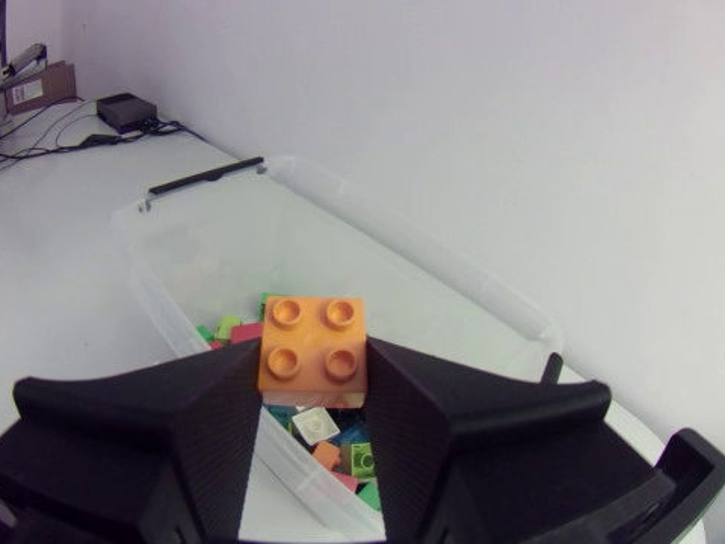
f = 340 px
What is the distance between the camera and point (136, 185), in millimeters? Approx. 512 millimeters.
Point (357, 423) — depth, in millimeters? Approx. 286 millimeters.
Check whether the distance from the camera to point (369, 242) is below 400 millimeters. Yes.
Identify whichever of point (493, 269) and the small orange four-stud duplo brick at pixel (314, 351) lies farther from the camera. Point (493, 269).
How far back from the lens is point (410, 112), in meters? Approx. 0.435 meters.
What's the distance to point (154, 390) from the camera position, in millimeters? Approx. 44 millimeters.
